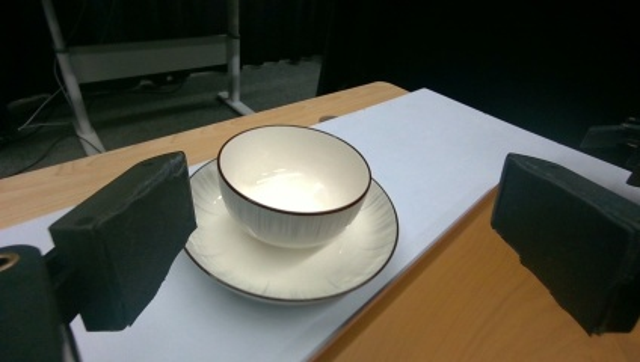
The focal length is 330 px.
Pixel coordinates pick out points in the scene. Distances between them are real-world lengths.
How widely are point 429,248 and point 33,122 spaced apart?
1903mm

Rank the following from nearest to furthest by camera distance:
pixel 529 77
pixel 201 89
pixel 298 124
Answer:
pixel 298 124
pixel 529 77
pixel 201 89

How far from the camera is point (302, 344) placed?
21.1 centimetres

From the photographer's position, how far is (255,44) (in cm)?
228.5

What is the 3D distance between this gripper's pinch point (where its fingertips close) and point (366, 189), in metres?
0.130

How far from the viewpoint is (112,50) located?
52.95 inches

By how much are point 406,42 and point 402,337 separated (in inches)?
45.29

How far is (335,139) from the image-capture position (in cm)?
28.6

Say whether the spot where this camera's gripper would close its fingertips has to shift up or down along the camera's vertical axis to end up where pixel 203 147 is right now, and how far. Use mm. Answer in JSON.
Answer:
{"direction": "up", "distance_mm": 38}

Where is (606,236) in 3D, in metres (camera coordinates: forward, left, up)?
(0.061, -0.054, -0.010)

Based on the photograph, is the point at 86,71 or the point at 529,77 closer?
the point at 529,77

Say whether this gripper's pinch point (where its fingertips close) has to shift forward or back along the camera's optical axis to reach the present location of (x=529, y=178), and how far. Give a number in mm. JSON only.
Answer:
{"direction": "back", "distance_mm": 28}

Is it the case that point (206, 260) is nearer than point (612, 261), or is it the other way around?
point (612, 261)

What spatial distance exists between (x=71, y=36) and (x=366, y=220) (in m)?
1.660

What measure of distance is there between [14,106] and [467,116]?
6.159 feet

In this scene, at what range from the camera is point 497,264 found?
0.956 feet

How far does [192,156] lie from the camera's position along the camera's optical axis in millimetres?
390

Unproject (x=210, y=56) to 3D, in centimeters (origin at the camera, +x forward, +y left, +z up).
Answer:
(163.7, 55.0, 62.6)

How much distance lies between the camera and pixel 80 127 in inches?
54.88

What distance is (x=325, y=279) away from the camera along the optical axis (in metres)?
0.243

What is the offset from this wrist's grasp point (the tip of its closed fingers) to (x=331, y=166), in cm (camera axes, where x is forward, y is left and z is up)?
(18.5, -0.5, 0.8)

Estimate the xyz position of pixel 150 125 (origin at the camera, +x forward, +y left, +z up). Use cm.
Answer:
(159.1, 82.9, 27.0)

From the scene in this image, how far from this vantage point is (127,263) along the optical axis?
61mm

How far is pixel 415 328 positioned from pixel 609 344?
149 mm

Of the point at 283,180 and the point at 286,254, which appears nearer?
the point at 286,254

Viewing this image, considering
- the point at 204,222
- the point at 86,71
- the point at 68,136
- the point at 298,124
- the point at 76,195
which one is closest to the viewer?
the point at 204,222
